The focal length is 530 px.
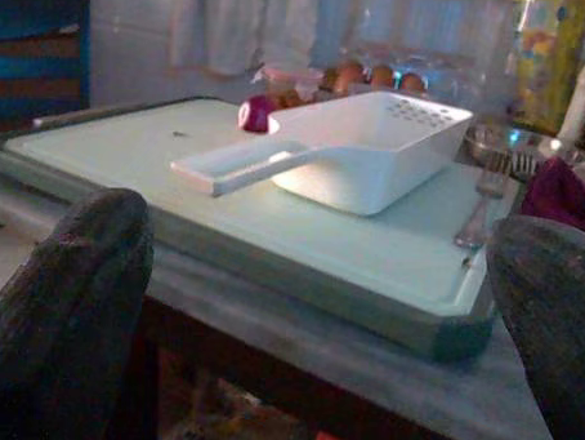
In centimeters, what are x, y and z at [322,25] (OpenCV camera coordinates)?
(5.2, -34.1, 90.3)

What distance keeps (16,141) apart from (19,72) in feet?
1.913

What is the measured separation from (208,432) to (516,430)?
28.45 inches

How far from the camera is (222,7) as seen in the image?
0.937 meters

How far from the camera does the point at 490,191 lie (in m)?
0.444

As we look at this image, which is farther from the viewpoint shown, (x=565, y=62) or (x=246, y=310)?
(x=565, y=62)

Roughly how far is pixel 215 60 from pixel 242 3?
117mm

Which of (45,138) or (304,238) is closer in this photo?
(304,238)

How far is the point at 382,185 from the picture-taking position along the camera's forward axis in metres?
0.349

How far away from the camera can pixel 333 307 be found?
28.9 cm

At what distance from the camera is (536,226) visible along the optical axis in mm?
90

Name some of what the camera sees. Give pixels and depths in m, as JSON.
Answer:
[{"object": "green tray", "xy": [260, 218], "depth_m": 0.344}]

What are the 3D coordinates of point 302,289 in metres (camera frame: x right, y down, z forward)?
(0.005, 0.038, 0.296)

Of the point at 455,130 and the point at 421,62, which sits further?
the point at 421,62

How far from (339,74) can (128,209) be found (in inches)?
27.62

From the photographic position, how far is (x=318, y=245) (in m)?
0.320

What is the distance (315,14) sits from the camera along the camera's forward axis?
34.51 inches

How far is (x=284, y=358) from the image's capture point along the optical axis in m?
0.280
